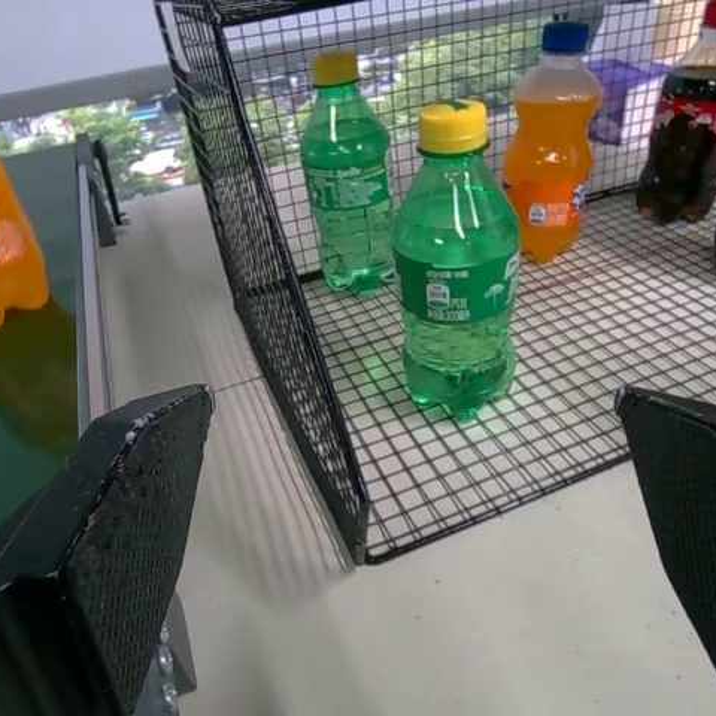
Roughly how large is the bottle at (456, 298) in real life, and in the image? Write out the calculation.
True size ≈ 15.8 cm
Endpoints: (456, 100), (456, 418)
Size in pixels = 418 - 100 = 318 px
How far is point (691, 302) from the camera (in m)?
0.388
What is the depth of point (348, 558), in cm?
25.5
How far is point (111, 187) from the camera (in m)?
0.590
